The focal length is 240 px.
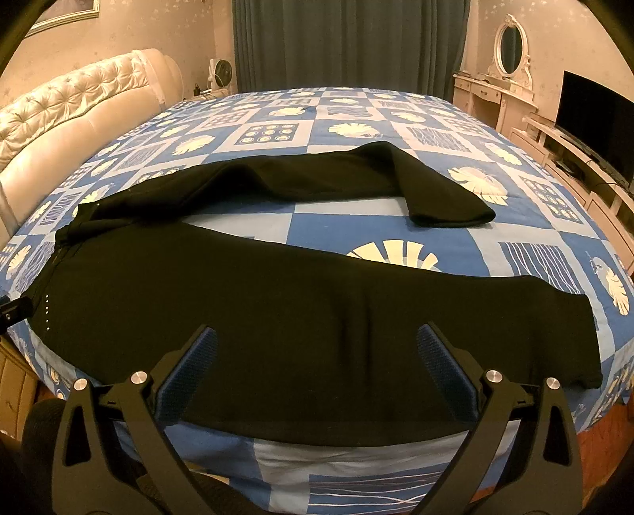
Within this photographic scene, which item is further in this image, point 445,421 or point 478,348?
point 478,348

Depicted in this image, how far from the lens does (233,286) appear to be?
0.708ft

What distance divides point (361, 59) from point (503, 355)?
9.906ft

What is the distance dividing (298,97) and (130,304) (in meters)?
1.168

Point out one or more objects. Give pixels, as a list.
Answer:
- dark TV screen (590, 119)
- oval mirror (509, 43)

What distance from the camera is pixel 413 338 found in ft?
0.574

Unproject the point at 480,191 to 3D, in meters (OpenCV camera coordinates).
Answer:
(0.284, -0.114, 0.345)

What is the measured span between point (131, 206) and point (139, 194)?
0.023 meters

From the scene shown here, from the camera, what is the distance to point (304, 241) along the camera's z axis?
0.876 ft

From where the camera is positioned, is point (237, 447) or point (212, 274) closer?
point (237, 447)

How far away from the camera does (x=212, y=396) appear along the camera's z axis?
0.475 ft

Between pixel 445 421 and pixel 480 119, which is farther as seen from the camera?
pixel 480 119

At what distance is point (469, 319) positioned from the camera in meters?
0.181

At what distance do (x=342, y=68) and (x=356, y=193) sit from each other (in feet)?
9.030

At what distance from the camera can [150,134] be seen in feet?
2.637

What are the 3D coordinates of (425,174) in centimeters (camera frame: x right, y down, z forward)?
(15.3, -11.8, 31.0)

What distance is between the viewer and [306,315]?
0.638ft

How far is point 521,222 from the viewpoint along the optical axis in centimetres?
28.7
